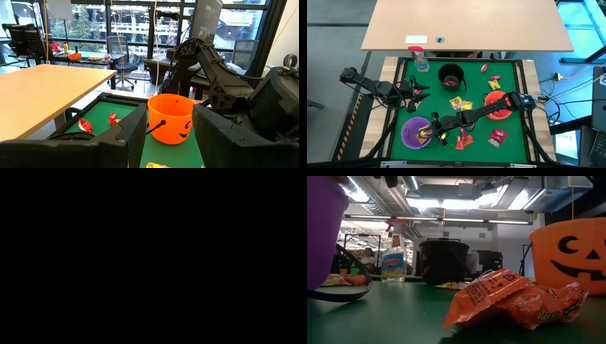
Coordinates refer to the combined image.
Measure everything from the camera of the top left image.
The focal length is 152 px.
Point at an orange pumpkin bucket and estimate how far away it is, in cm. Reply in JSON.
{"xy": [170, 123], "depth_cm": 47.7}
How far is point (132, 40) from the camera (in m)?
3.421
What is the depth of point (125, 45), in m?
3.267
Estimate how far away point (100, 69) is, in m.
1.327
